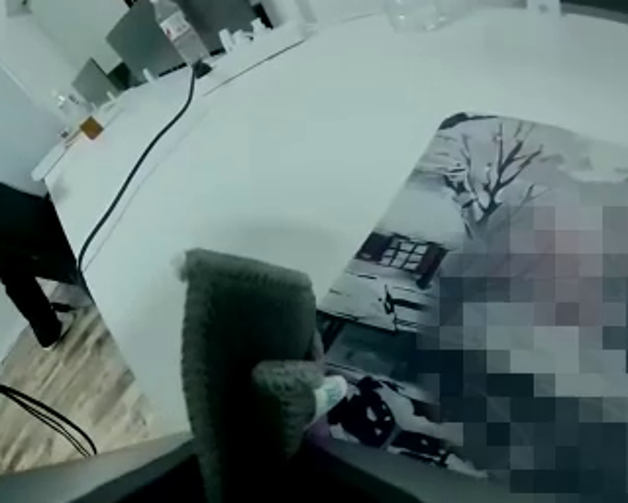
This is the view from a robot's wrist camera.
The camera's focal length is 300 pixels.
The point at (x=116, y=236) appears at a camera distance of 0.30 meters.
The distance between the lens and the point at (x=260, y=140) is 0.30 meters.
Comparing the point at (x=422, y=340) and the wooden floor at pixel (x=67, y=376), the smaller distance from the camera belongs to the point at (x=422, y=340).
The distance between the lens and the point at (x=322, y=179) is 0.22 meters.
